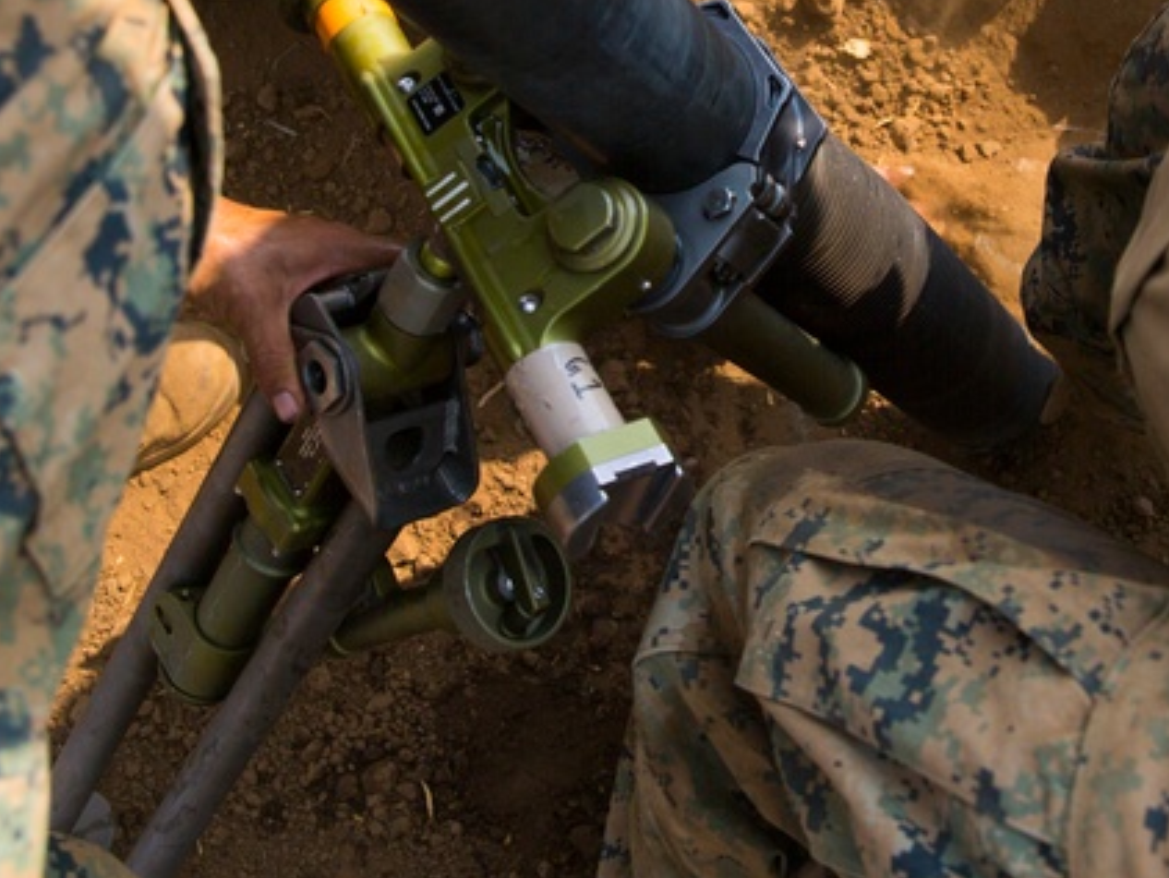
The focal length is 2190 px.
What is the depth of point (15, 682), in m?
0.87
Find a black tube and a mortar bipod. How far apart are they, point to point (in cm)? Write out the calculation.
Black tube: at (904, 308), depth: about 130.0 cm
Mortar bipod: at (314, 549), depth: about 118.6 cm
Difference across the image: about 34.9 cm
Depth difference = 130.0 - 118.6 = 11.4 cm
Distance = sqrt(difference across the image^2 + depth difference^2) = sqrt(34.9^2 + 11.4^2) = 36.7 cm
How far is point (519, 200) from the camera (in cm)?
106.4
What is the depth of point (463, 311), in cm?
108.9
